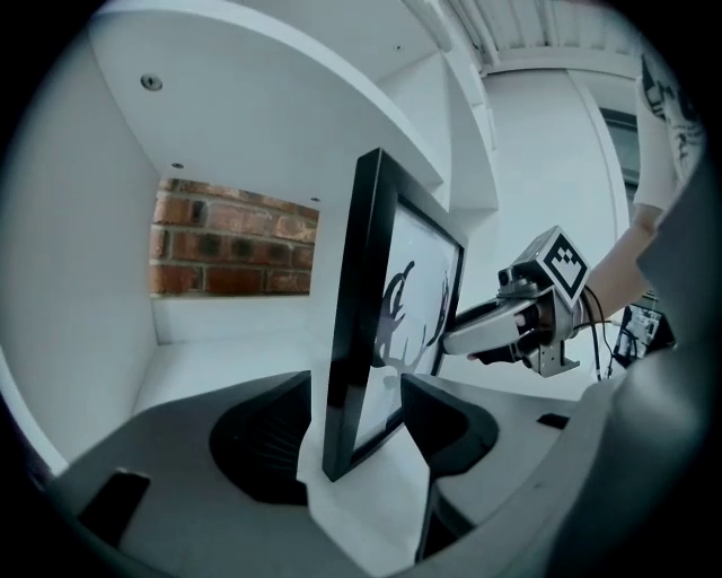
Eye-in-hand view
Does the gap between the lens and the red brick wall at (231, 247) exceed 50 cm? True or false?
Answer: false
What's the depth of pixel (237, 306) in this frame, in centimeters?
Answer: Roughly 23.7 cm.
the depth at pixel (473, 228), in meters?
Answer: Maybe 0.696 m.
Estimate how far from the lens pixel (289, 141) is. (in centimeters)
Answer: About 10.1 cm.
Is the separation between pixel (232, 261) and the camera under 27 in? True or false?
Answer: true
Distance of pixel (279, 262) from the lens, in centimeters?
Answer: Looks like 35.0 cm.
